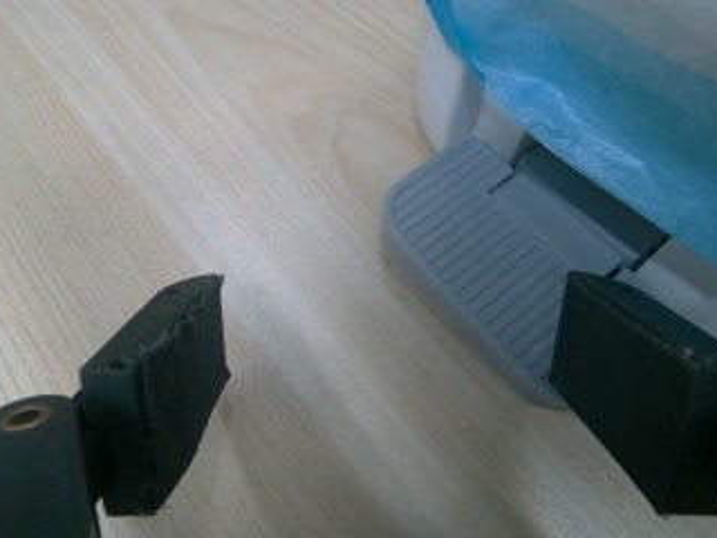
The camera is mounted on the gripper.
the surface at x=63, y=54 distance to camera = 17 centimetres
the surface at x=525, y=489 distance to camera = 10 centimetres
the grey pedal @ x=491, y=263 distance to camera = 12 centimetres
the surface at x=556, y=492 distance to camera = 10 centimetres
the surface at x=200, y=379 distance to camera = 8 centimetres
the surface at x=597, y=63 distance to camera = 9 centimetres
